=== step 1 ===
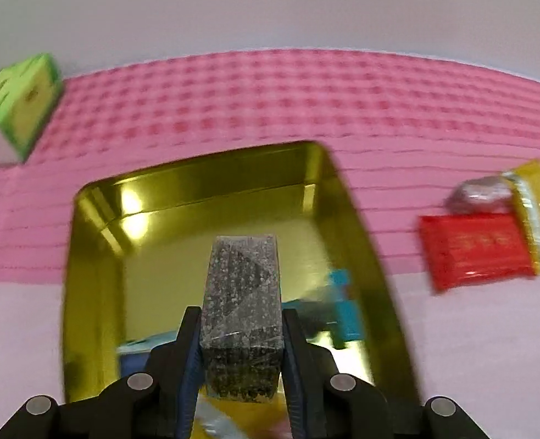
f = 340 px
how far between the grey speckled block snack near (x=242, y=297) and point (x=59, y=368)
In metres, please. It's about 0.165 meters.
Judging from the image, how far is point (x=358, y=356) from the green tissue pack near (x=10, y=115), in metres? roughly 0.366 meters
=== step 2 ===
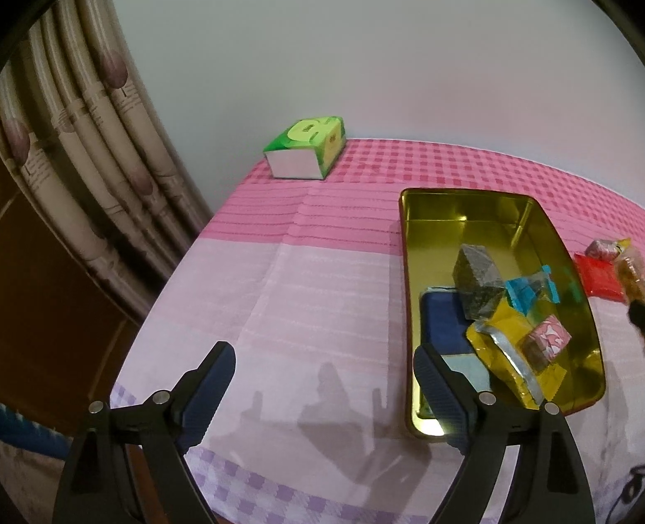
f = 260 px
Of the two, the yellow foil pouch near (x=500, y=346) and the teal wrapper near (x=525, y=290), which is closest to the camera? It's the yellow foil pouch.
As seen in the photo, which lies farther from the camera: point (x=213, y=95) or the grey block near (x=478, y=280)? Point (x=213, y=95) sits farther back.
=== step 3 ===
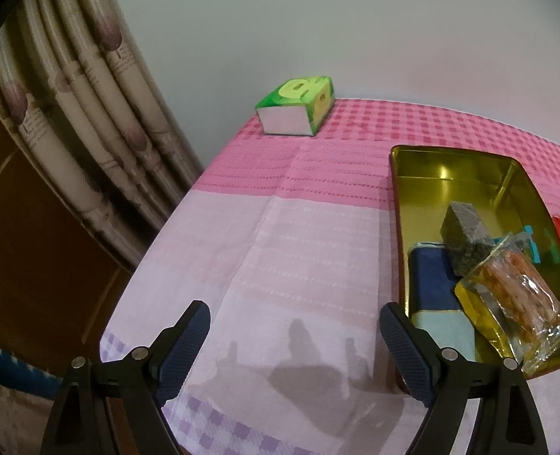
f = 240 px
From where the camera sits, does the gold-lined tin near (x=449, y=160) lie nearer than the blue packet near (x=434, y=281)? no
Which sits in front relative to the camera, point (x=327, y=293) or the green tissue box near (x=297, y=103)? Point (x=327, y=293) is the nearer one.
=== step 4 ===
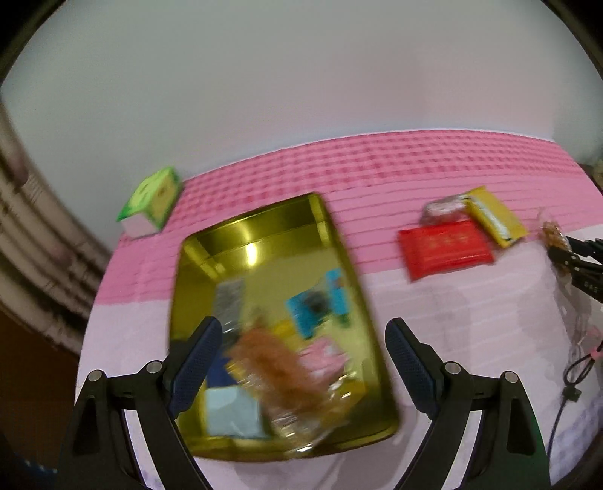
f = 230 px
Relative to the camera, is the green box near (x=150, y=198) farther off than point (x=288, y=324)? yes
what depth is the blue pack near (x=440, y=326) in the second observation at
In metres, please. 0.182 meters from the camera.
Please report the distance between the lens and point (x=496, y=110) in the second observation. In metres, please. Somewhere near 0.313 meters.
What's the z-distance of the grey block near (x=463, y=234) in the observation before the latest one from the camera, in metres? 0.141 meters.
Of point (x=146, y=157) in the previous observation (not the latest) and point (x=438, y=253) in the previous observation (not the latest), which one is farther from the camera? Looks like point (x=146, y=157) in the previous observation (not the latest).
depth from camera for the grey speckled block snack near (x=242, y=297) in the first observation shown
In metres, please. Somewhere near 0.109 meters.
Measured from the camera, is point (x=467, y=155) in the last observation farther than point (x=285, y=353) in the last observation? yes
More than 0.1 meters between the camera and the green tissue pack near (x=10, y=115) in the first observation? yes
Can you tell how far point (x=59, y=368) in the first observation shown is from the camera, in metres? 0.178 meters, roughly.
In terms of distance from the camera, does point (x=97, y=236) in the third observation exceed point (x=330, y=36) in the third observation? yes
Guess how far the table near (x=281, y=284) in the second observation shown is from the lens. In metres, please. Depth: 0.261 meters.
